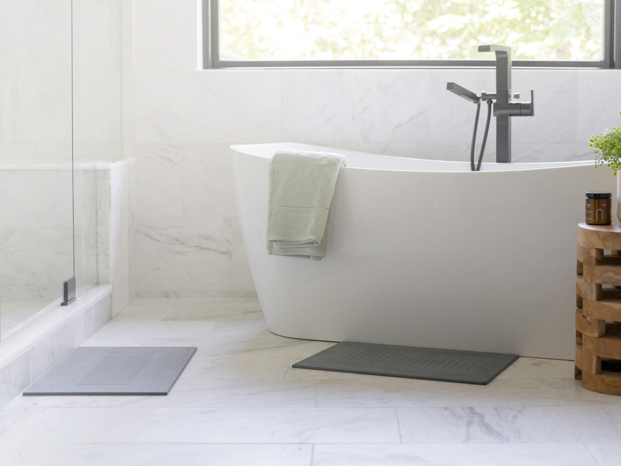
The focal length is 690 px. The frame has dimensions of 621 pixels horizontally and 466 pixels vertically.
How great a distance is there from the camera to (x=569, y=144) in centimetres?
313

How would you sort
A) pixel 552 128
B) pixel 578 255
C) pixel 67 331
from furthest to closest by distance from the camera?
pixel 552 128, pixel 67 331, pixel 578 255

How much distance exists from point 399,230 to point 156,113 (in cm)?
149

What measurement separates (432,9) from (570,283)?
1.69 meters

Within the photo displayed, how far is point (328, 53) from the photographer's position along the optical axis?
327 cm

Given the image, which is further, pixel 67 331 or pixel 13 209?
pixel 67 331

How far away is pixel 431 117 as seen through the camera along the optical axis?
314 centimetres

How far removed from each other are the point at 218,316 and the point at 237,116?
922 mm

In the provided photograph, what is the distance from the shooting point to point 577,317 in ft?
6.31

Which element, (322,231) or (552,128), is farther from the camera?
(552,128)

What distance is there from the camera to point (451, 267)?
7.05 feet

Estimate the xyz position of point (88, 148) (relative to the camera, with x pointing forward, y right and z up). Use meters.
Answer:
(2.62, -0.85, 0.32)

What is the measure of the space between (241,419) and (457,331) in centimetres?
86

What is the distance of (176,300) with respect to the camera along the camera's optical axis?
3163 mm

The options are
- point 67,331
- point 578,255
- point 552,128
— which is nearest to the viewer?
point 578,255

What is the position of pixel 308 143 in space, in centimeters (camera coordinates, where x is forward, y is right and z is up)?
(314, -1, 40)

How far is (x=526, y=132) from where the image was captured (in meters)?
3.14

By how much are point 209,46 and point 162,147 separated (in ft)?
1.74

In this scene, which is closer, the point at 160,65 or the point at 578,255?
the point at 578,255

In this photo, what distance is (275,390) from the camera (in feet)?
6.33

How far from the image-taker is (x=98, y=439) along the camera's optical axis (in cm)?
158

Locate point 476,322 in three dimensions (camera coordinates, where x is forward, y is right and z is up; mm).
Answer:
(2219, 529, -284)

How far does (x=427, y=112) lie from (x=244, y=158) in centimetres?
108
